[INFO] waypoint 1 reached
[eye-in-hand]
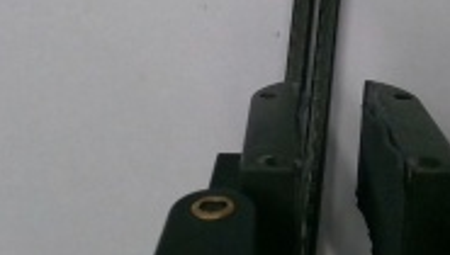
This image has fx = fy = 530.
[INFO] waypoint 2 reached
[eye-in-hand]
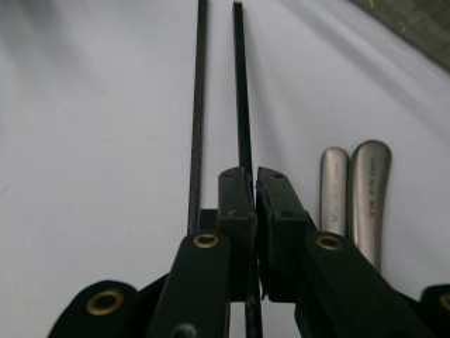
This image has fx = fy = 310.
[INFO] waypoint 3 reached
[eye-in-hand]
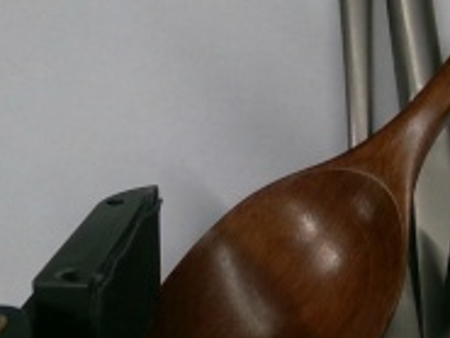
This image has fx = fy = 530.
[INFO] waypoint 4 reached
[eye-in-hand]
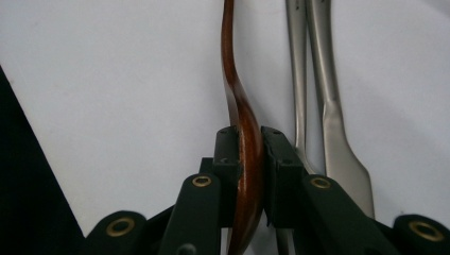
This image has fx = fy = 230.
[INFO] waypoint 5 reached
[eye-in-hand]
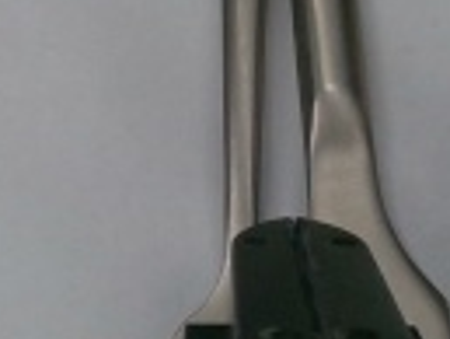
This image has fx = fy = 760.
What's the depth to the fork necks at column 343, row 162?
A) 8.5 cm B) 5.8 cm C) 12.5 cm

C) 12.5 cm

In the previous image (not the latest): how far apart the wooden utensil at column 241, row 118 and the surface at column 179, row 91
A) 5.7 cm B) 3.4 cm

A) 5.7 cm

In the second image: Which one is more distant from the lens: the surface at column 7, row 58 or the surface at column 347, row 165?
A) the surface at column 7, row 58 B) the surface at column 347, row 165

A) the surface at column 7, row 58

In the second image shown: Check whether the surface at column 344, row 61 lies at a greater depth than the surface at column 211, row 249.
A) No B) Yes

B) Yes

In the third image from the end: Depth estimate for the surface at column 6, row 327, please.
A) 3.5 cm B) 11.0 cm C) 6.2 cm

C) 6.2 cm

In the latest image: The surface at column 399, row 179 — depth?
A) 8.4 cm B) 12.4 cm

B) 12.4 cm

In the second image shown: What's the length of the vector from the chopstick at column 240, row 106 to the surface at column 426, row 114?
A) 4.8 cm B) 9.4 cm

B) 9.4 cm

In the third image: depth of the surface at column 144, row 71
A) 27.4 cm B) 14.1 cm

B) 14.1 cm

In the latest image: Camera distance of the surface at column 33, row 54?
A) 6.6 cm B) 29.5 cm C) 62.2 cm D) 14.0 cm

D) 14.0 cm

